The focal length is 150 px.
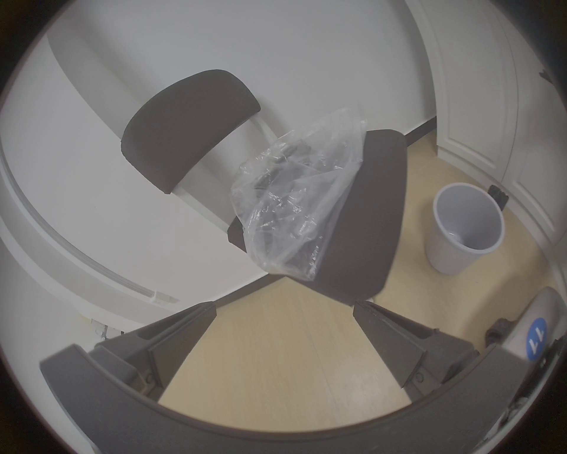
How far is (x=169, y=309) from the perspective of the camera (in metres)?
0.74

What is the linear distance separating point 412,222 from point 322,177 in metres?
0.58

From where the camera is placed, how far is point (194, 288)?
0.65m

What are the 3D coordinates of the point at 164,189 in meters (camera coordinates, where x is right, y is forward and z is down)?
(-0.265, 0.280, -0.087)

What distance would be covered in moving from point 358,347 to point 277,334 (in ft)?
1.10

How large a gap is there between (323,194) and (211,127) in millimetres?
329

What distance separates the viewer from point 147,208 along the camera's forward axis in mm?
353

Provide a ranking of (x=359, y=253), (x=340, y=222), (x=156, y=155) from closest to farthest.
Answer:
(x=359, y=253)
(x=340, y=222)
(x=156, y=155)

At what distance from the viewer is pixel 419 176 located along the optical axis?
607 millimetres

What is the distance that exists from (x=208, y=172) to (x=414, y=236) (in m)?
0.88

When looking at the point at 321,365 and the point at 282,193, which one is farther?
the point at 321,365

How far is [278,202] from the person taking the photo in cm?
21.4

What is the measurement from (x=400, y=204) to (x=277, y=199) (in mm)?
180

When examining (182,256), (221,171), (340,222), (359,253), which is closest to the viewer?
(359,253)

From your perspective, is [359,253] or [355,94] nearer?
[359,253]

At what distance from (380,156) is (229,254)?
0.55m

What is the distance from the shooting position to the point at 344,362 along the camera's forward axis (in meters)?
0.40

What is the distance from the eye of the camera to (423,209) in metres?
0.53

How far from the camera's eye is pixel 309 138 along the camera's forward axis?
0.31 metres

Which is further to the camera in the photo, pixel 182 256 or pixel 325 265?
pixel 182 256

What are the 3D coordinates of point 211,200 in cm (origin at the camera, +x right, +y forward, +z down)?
(-21.9, 43.7, -8.4)

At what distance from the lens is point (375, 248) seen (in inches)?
6.64

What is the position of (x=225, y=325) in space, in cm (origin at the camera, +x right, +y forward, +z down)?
(-32.4, 73.8, 54.7)
